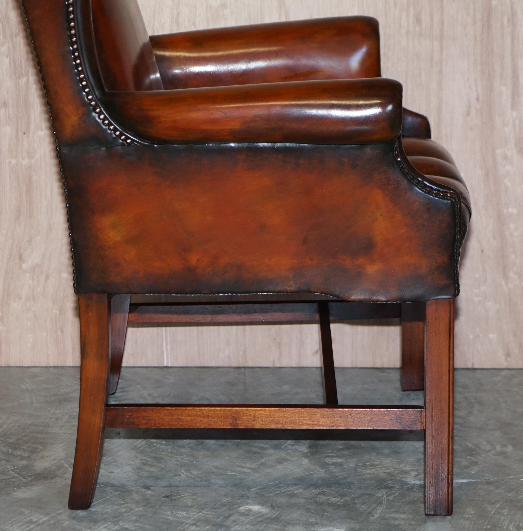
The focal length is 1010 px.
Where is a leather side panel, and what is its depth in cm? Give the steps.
Location: (256, 222)
Opposite edges: (71, 212), (453, 236)
Apparent size = √((453 - 71)² + (236 - 212)²) = 383 px
True size ≈ 52.6 cm
Depth = focal length · true size / apparent size = 1010 · 52.6 / 383 = 138.7 cm
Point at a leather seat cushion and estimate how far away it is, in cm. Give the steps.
Location: (439, 170)
Opposite edges: (412, 137), (471, 212)
Apparent size = √((471 - 412)² + (212 - 137)²) = 95 px
True size ≈ 14.7 cm
Depth = focal length · true size / apparent size = 1010 · 14.7 / 95 = 156.3 cm
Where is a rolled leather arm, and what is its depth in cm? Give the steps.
Location: (263, 112)
Opposite edges: (108, 114), (399, 110)
Apparent size = √((399 - 108)² + (114 - 110)²) = 291 px
True size ≈ 38.3 cm
Depth = focal length · true size / apparent size = 1010 · 38.3 / 291 = 132.9 cm
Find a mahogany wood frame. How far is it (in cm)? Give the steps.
Location: (281, 416)
Opposite edges: (82, 376), (451, 386)
Apparent size = √((451 - 82)² + (386 - 376)²) = 369 px
True size ≈ 53.3 cm
Depth = focal length · true size / apparent size = 1010 · 53.3 / 369 = 145.9 cm
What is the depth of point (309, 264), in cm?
140.0
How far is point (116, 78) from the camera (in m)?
1.422
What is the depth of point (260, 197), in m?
1.385
